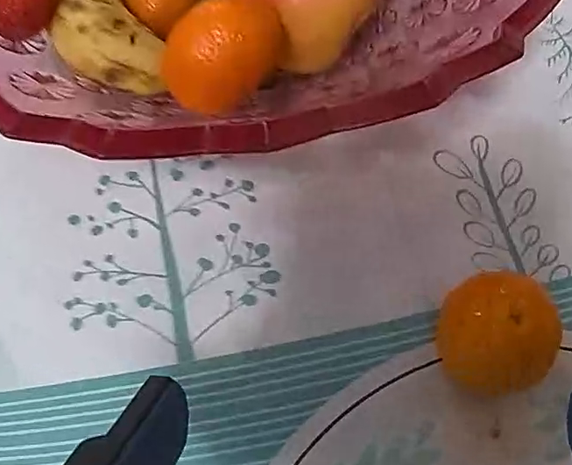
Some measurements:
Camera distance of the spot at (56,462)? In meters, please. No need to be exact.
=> 0.17 meters or so.
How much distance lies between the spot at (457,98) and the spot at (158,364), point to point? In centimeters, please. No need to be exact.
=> roughly 17 centimeters
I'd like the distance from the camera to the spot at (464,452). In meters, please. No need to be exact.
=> The depth is 0.16 meters.
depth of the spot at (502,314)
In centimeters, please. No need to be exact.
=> Close to 15 centimeters.
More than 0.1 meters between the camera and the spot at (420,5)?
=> yes
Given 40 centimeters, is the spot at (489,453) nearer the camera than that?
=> yes
